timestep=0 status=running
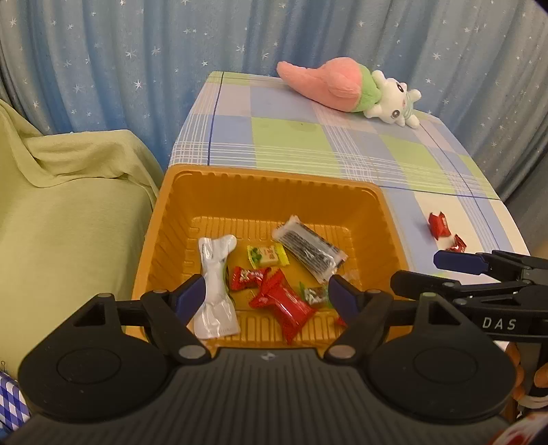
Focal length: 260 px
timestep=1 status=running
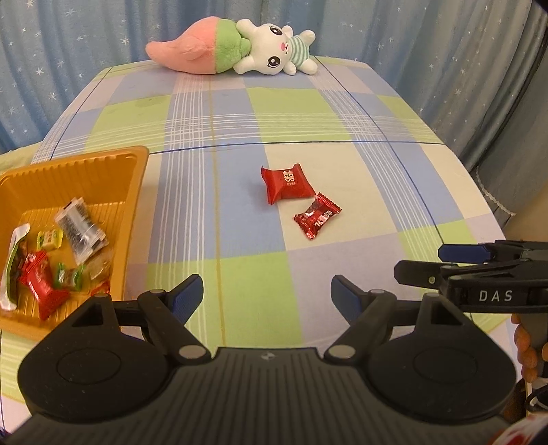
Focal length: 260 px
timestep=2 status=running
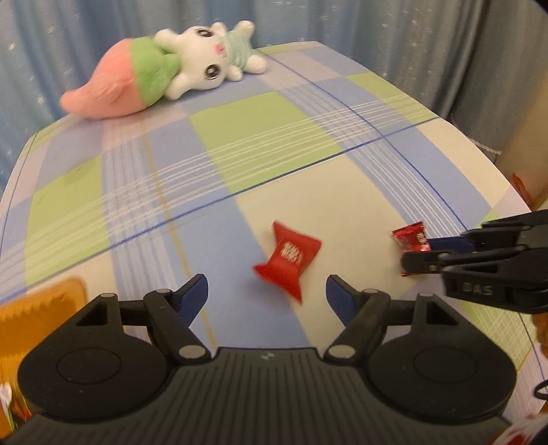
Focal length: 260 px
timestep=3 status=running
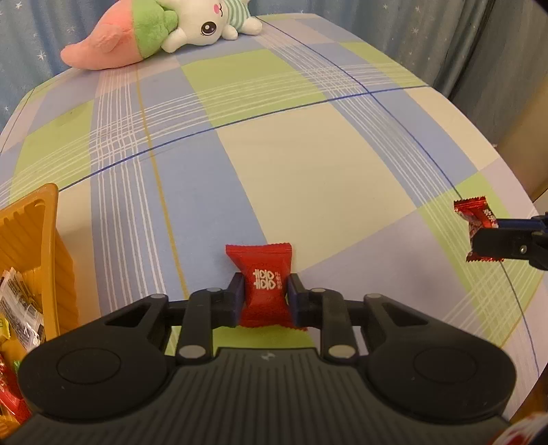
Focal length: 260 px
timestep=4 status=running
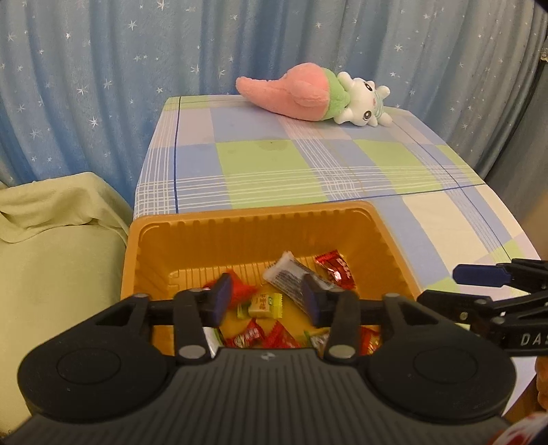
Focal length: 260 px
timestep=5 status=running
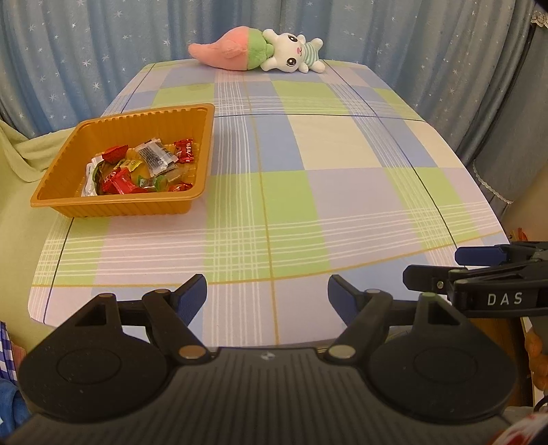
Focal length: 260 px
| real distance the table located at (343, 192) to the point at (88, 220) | 15.3 inches. |
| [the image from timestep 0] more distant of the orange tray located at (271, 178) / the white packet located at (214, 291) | The orange tray. |
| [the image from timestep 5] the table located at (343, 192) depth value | 14.7 inches. |
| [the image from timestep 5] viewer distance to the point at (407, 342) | 2.3 inches. |
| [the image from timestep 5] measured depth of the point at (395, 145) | 18.3 inches. |
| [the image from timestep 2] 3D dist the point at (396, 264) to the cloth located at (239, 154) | 8.5 inches. |
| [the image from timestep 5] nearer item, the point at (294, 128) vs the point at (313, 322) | The point at (313, 322). |
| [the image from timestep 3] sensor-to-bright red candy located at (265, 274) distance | 5.9 inches. |
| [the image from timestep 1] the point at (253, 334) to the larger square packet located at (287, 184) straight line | 6.6 inches. |
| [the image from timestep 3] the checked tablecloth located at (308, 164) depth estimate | 9.4 inches. |
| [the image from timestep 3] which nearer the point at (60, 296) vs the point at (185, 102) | The point at (60, 296). |
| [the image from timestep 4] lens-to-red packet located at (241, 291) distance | 9.4 inches. |
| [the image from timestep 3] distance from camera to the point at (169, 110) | 10.9 inches. |
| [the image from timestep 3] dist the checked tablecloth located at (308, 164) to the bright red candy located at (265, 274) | 5.1 inches. |
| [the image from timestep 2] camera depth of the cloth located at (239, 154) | 11.9 inches. |
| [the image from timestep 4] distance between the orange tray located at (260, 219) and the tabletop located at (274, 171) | 6.8 inches. |
